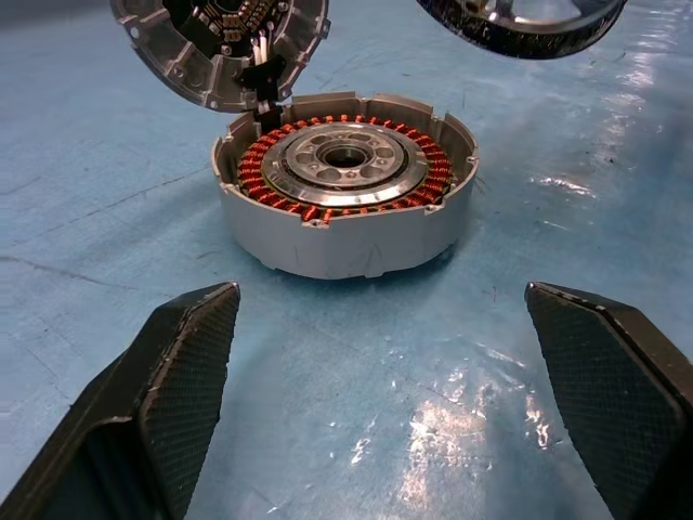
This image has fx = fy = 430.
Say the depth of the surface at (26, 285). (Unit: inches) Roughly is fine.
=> 5 inches
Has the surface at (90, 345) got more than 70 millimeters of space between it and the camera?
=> yes
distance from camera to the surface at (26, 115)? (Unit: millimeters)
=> 234 millimeters
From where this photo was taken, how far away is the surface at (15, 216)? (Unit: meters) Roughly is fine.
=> 0.17 meters
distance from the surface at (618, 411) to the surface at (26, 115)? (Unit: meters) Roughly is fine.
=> 0.30 meters
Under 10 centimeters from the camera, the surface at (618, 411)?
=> yes
